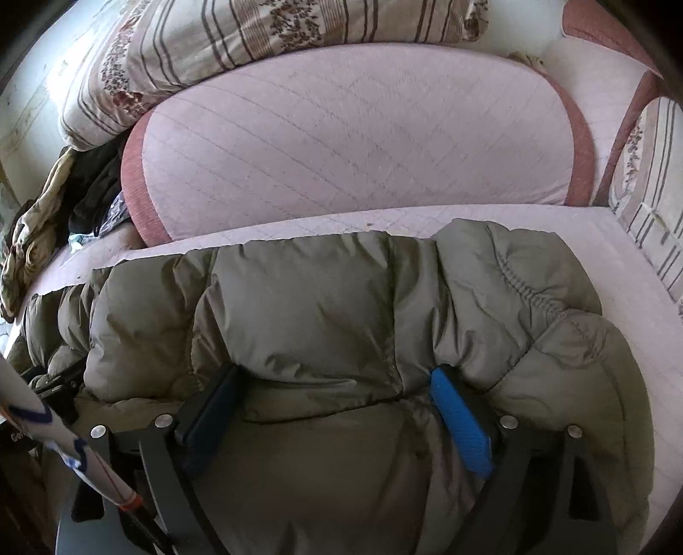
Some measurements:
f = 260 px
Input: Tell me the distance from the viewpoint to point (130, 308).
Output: 0.103 m
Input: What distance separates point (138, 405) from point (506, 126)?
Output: 0.429 m
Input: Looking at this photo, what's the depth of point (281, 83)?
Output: 0.236 m
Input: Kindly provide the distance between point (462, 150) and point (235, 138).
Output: 0.274 m
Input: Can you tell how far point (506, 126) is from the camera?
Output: 0.232 m
